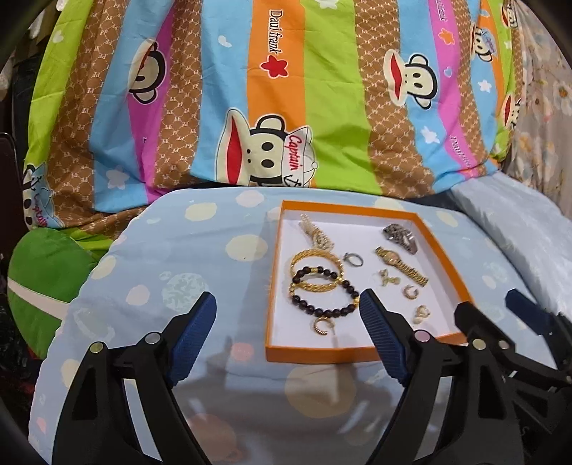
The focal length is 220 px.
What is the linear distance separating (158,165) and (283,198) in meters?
0.32

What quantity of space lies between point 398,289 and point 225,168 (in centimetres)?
38.5

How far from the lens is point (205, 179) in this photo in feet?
1.41

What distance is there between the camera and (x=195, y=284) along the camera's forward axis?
0.21m

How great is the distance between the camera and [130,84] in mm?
314

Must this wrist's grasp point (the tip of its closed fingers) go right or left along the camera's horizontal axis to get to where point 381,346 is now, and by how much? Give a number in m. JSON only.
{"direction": "right", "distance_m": 0.042}

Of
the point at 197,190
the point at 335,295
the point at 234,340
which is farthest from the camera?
the point at 197,190

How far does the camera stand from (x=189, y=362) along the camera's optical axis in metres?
0.07

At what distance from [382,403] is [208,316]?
0.15 meters

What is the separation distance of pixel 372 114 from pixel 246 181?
13.24 inches

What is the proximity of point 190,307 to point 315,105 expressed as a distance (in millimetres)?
456

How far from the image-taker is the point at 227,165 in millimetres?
431

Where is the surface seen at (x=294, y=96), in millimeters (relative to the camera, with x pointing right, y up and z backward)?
(19, 301, -422)

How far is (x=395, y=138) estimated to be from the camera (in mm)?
446

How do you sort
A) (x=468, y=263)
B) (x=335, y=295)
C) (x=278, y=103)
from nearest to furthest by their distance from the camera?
(x=335, y=295) < (x=468, y=263) < (x=278, y=103)

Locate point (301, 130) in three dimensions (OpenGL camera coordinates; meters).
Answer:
(0.033, 0.218, -0.436)

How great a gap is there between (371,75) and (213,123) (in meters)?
0.41

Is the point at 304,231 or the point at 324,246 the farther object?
the point at 304,231

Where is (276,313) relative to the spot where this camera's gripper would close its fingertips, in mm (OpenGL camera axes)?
(-8, -39, -61)

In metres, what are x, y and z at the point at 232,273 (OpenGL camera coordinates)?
(-0.057, -0.044, -0.228)

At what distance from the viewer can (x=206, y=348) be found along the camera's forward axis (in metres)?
0.16

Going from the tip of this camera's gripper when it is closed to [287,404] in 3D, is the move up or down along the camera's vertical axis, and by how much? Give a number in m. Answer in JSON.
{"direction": "down", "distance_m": 0.090}

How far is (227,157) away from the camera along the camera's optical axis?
1.407 ft

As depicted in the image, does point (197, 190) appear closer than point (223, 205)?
No

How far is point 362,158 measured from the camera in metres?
0.46

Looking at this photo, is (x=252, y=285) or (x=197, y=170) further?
(x=197, y=170)

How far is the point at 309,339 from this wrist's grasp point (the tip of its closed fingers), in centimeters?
7.1
